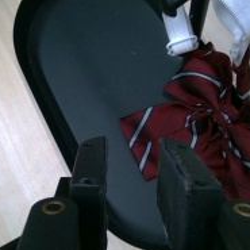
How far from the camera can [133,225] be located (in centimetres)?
26.4

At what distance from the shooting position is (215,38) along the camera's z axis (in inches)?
11.66

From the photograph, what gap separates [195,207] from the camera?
0.236 ft

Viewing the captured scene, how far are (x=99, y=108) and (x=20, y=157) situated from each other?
0.308 ft

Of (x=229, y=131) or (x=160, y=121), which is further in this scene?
(x=160, y=121)

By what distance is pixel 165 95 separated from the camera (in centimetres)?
28.6

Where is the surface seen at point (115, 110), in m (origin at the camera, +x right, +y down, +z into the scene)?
(-0.010, -0.014, 0.288)

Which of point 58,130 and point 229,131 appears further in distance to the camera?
point 58,130

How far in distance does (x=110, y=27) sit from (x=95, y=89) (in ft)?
0.223

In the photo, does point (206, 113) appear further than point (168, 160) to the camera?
Yes

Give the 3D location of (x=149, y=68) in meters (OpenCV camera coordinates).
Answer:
(0.023, -0.055, 0.294)

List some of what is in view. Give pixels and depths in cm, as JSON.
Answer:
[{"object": "black oval metal tray", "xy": [88, 64], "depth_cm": 30.2}, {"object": "white elastic neck strap", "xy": [230, 8], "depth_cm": 10.4}]

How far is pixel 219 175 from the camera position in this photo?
248 mm

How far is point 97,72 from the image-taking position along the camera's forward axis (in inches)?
11.77

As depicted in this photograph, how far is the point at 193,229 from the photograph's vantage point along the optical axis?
0.073m

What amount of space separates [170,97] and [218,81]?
0.161 feet

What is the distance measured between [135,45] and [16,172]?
0.175 meters

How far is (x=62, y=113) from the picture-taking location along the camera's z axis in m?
0.294
